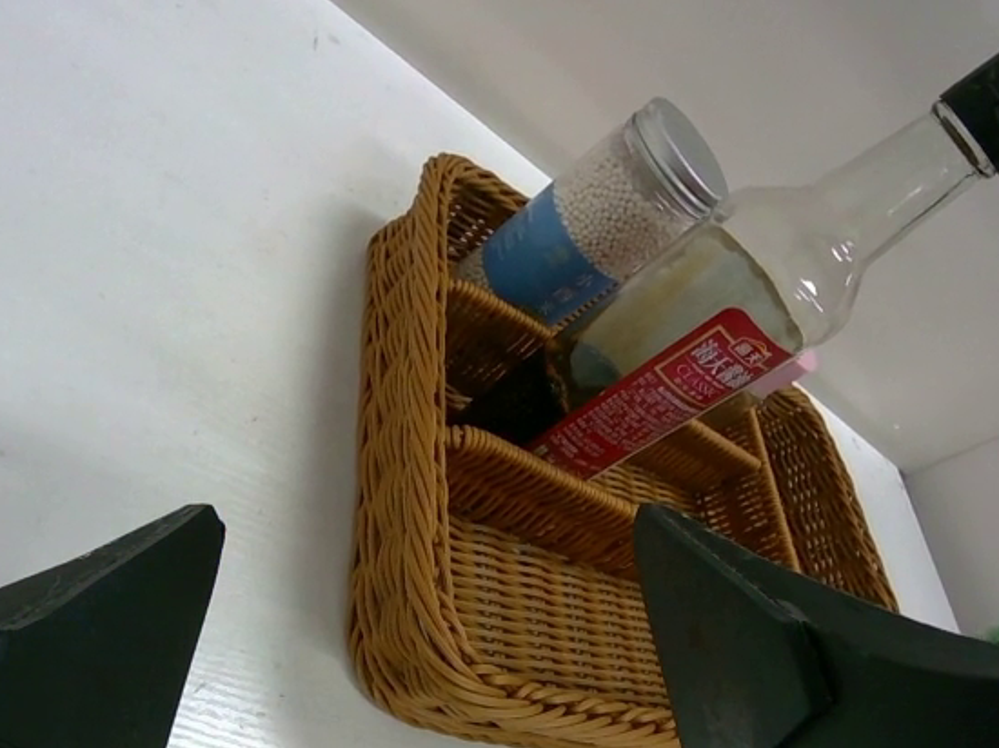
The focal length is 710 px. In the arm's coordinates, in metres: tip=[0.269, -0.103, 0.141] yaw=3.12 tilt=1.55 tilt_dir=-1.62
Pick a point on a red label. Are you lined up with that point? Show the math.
Red label: pixel (696, 342)
Going straight down, the gripper lands at: (184, 682)
Gap right in the image ≈ 0.109 m
Gap up in the image ≈ 0.107 m
Image right, in the arm's axes = (cos(yaw), sin(yaw)) = (cos(3.12), sin(3.12)) = (-1.000, 0.022)
Image up, in the arm's axes = (-sin(yaw), cos(yaw)) = (-0.022, -1.000)
Move = gap right * image right + gap up * image up = 0.109 * (-1.000, 0.022) + 0.107 * (-0.022, -1.000) = (-0.111, -0.105) m
Target = tip + move = (0.269, -0.103) + (-0.111, -0.105) = (0.158, -0.208) m
Distance to move = sqrt((-0.111)^2 + (-0.105)^2) = 0.153 m
Lined up (within 0.02 m)? 0.153 >= 0.02, so no
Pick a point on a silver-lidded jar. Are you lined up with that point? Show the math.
Silver-lidded jar: pixel (605, 206)
Going straight down, the gripper lands at: (184, 682)
Gap right in the image ≈ 0.096 m
Gap up in the image ≈ 0.198 m
Image right, in the arm's axes = (cos(yaw), sin(yaw)) = (cos(3.12), sin(3.12)) = (-1.000, 0.022)
Image up, in the arm's axes = (-sin(yaw), cos(yaw)) = (-0.022, -1.000)
Move = gap right * image right + gap up * image up = 0.096 * (-1.000, 0.022) + 0.198 * (-0.022, -1.000) = (-0.100, -0.196) m
Target = tip + move = (0.269, -0.103) + (-0.100, -0.196) = (0.169, -0.299) m
Distance to move = sqrt((-0.100)^2 + (-0.196)^2) = 0.220 m
Lined up (within 0.02 m)? 0.220 >= 0.02, so no
